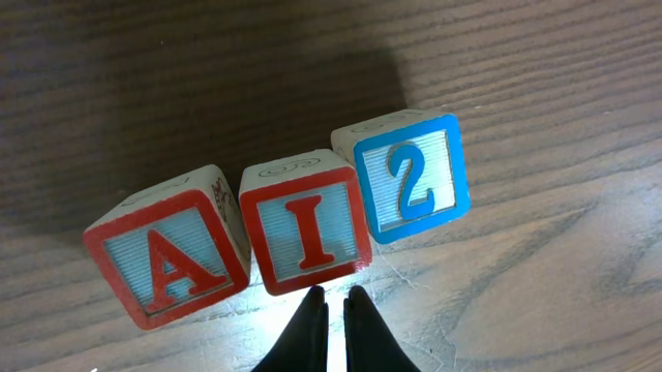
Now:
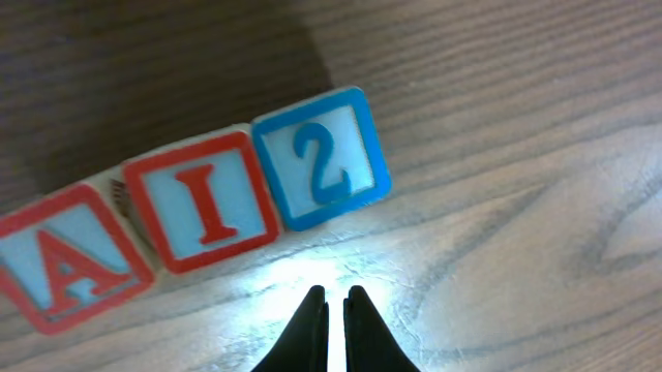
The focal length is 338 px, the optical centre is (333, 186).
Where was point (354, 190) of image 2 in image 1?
[436, 209]
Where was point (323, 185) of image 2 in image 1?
[410, 203]
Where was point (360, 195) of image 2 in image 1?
[441, 214]
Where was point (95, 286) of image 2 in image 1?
[194, 286]
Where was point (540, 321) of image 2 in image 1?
[566, 337]
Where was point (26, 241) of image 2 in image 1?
[137, 239]
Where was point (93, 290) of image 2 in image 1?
[191, 290]
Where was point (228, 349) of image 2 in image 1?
hidden
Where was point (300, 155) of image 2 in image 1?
[394, 174]
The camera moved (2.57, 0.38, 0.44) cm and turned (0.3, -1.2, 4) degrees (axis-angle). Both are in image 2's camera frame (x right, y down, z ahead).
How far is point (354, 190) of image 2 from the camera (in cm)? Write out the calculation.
In image 1: (436, 209)
Lens distortion: small
Without the rotation = (436, 209) rotated by (-0.3, 1.2, -4) degrees = (445, 203)
Parallax in x = 445 − 354 = 91 px
Pixels from centre = 445 − 333 = 112 px
Depth = (focal length × move right − pixels from centre × move ahead) / parallax = (338 × 2.57 − 112 × 0.44) / 91 = (868.66 − 49.28) / 91 = 819.38 / 91 = 9.0 cm
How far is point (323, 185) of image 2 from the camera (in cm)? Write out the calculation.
In image 1: (410, 203)
Lens distortion: small
Without the rotation = (410, 203) rotated by (-0.3, 1.2, -4) degrees = (419, 199)
Parallax in x = 419 − 323 = 96 px
Pixels from centre = 419 − 333 = 86 px
Depth = (focal length × move right − pixels from centre × move ahead) / parallax = (338 × 2.57 − 86 × 0.44) / 96 = (868.66 − 37.84) / 96 = 830.82 / 96 = 8.7 cm
